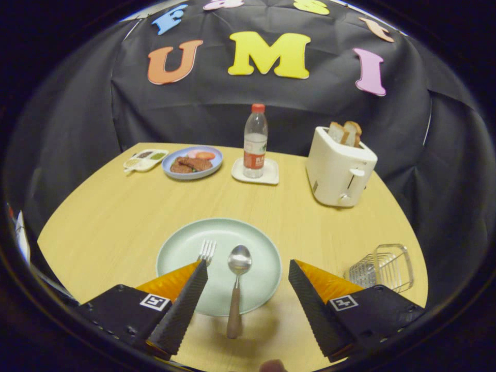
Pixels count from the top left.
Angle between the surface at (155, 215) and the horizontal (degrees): 0 deg
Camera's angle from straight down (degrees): 52 deg
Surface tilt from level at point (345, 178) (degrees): 90 deg
